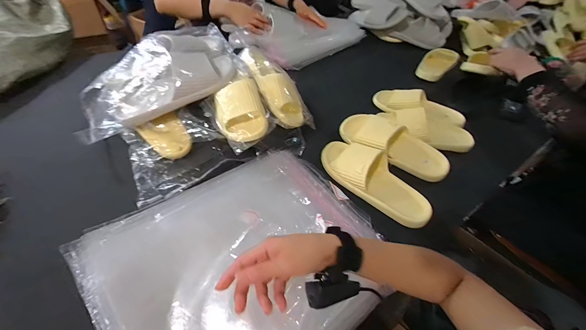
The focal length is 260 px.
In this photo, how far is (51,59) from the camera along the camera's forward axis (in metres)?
0.742

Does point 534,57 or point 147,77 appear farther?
point 534,57

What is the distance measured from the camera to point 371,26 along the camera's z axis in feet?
3.603

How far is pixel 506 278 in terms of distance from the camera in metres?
0.970

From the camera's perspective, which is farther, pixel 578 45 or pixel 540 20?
pixel 540 20

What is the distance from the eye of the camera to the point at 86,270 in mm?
356

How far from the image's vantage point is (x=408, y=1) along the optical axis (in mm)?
1064

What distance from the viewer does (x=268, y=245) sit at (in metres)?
0.317

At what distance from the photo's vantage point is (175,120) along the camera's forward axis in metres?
0.591

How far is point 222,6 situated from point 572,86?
1159mm

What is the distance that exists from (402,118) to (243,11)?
2.083ft

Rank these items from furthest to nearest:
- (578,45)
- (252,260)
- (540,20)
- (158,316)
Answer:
(540,20) → (578,45) → (158,316) → (252,260)

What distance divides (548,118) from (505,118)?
131 mm

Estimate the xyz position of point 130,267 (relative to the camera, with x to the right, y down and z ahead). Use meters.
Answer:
(-0.236, 0.148, 0.380)

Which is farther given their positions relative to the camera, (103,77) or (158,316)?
(103,77)

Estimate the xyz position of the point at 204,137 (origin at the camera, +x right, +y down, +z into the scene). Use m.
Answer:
(-0.193, -0.060, 0.576)

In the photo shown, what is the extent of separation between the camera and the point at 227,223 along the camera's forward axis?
0.463 m

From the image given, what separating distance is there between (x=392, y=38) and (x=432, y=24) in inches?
7.11

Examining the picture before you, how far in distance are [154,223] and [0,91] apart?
1.967 ft

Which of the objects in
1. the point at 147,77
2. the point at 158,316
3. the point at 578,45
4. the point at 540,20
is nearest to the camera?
the point at 158,316

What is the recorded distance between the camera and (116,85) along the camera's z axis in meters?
0.560

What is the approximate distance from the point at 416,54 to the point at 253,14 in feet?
2.117

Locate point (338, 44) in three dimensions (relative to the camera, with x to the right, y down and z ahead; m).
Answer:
(0.168, -0.448, 0.979)
